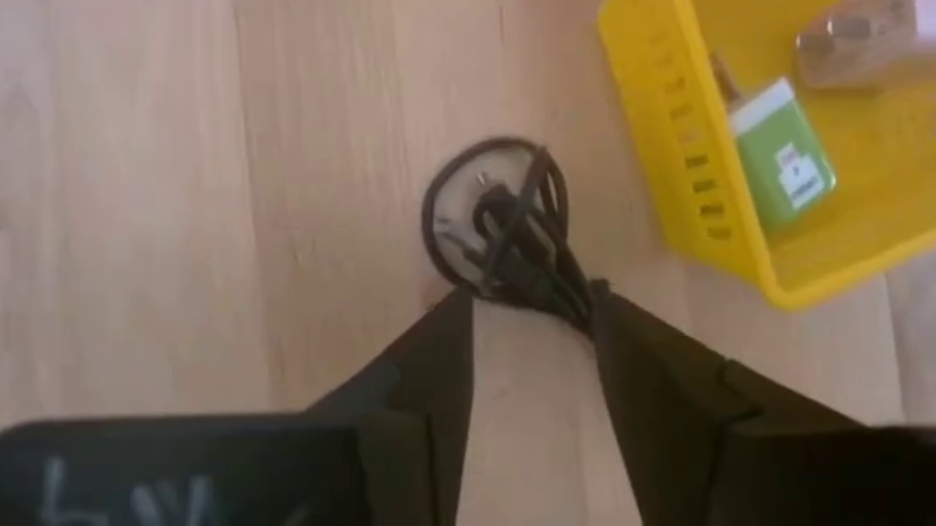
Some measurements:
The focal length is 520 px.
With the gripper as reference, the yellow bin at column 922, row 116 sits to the right.
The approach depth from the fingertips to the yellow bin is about 116 millimetres.
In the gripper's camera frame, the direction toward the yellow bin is up.
